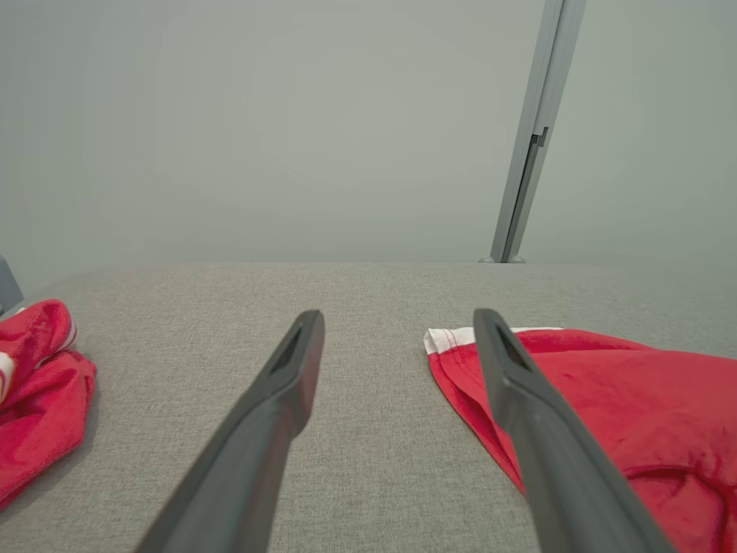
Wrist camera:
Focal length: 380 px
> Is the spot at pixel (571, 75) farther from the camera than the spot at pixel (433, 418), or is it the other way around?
Looks like the spot at pixel (571, 75).
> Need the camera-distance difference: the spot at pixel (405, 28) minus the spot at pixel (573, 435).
Around 53.1 centimetres, I think.
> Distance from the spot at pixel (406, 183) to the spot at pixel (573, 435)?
Just about 67.9 centimetres.
